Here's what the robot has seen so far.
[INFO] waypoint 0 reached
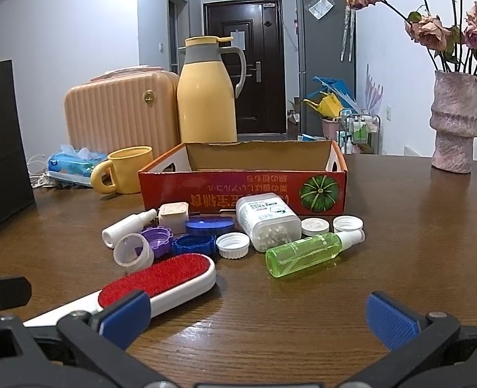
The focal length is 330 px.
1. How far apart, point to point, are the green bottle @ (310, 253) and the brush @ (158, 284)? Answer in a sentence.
distance from the green bottle @ (310, 253) to the brush @ (158, 284) is roughly 16.6 cm
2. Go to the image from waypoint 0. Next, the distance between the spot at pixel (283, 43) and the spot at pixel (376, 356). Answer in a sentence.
The spot at pixel (376, 356) lies at a distance from the spot at pixel (283, 43) of about 495.6 cm.
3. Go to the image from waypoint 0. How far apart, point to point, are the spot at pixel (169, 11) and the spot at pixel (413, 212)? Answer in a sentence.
The distance of the spot at pixel (169, 11) from the spot at pixel (413, 212) is about 404.8 cm.
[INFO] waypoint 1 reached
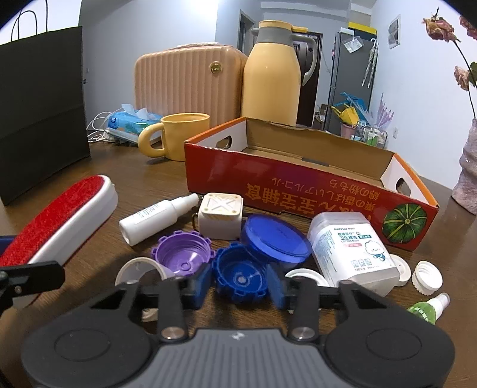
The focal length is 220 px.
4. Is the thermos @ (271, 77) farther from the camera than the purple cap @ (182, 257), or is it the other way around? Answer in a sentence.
Between the purple cap @ (182, 257) and the thermos @ (271, 77), the one that lies farther from the camera is the thermos.
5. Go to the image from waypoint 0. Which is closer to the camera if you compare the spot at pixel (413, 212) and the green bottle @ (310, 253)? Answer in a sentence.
Comparing the spot at pixel (413, 212) and the green bottle @ (310, 253), the smaller distance from the camera belongs to the green bottle @ (310, 253).
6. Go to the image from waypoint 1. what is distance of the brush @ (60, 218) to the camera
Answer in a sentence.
From the look of it, the brush @ (60, 218) is 11.4 cm from the camera.
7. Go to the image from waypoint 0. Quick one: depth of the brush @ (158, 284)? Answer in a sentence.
From where the picture was taken, the brush @ (158, 284) is about 30.9 cm away.
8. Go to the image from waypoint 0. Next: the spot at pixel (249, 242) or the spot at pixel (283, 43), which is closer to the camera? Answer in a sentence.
Between the spot at pixel (249, 242) and the spot at pixel (283, 43), the one that comes first in depth is the spot at pixel (249, 242).
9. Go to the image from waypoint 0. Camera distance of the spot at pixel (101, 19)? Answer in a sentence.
The spot at pixel (101, 19) sits 270.4 cm from the camera.
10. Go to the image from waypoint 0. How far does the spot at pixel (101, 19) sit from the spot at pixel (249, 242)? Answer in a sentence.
The 3D distance between the spot at pixel (249, 242) and the spot at pixel (101, 19) comes to 319.6 cm.
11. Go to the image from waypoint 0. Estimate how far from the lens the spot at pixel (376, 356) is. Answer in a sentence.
The depth of the spot at pixel (376, 356) is 23.3 cm.
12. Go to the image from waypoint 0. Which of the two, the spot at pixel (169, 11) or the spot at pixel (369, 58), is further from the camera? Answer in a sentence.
Depth comparison of the spot at pixel (169, 11) and the spot at pixel (369, 58): the farther is the spot at pixel (169, 11).
